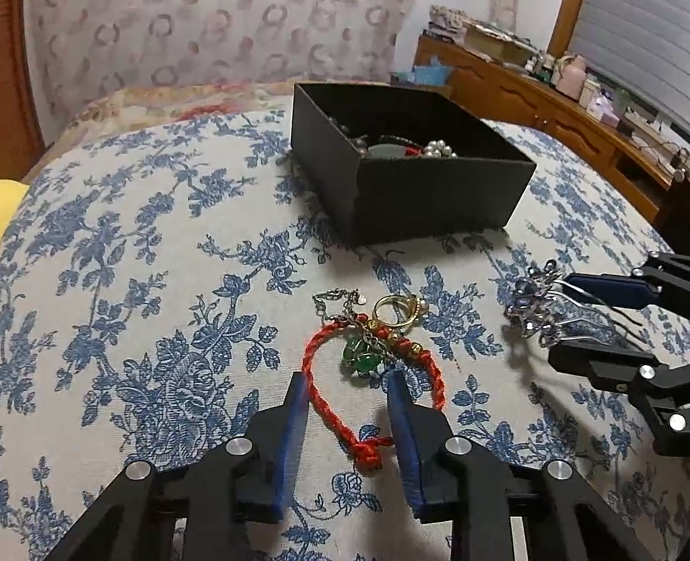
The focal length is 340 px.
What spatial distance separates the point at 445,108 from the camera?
0.826ft

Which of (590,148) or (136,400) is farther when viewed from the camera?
(590,148)

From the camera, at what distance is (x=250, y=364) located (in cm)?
13.4

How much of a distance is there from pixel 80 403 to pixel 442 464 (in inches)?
5.57

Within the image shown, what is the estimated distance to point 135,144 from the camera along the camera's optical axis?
0.25 m

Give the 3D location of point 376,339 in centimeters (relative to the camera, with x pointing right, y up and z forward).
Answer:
(1.3, -2.5, 14.4)

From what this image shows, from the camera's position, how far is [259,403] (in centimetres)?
12.3

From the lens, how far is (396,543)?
0.09m

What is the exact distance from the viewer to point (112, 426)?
0.10 m

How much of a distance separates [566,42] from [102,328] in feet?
7.42

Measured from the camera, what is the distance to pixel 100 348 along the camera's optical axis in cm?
12.4

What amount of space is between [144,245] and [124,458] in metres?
0.12

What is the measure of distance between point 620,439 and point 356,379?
152 millimetres

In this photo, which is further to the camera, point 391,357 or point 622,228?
point 622,228

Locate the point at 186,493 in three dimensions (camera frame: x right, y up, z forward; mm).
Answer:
(-37, -49, 62)

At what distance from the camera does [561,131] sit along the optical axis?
1146mm

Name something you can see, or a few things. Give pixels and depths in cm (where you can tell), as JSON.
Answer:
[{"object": "wooden dresser", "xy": [543, 98], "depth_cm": 117.8}, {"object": "red cord bracelet", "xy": [367, 455]}, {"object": "black box", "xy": [433, 197], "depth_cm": 17.8}, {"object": "gold ring", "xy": [397, 308]}, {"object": "green charm", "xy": [361, 358], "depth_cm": 13.6}]

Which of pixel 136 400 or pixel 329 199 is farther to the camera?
pixel 329 199
